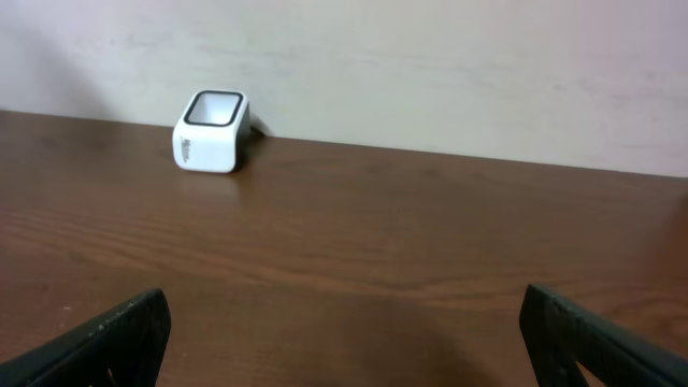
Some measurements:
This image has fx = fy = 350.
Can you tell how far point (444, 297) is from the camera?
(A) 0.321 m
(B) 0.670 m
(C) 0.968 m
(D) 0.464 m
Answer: A
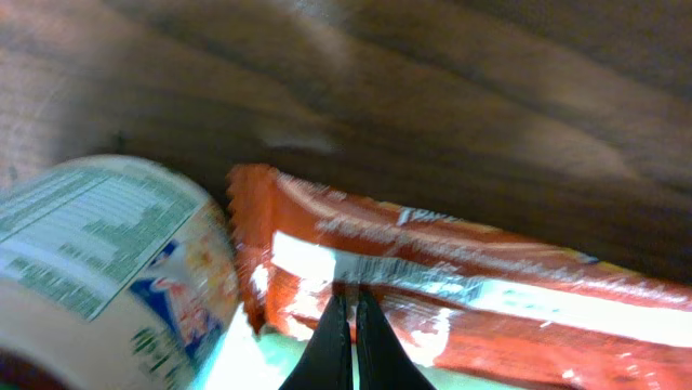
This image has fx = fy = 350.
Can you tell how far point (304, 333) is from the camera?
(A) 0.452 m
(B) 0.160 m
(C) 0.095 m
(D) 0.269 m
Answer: C
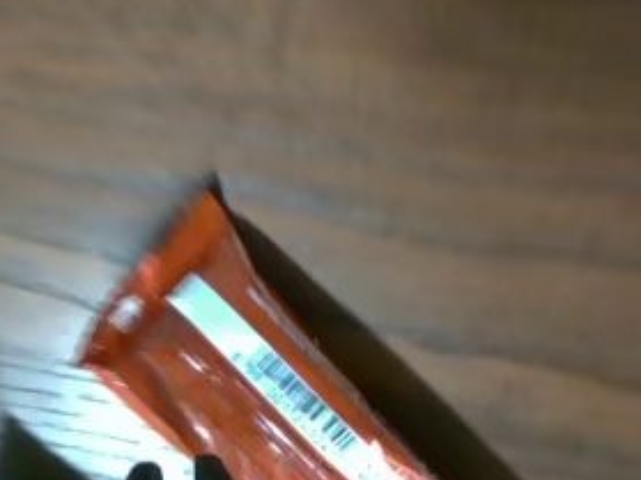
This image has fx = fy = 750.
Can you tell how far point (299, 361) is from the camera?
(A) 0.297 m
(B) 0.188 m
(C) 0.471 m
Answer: B
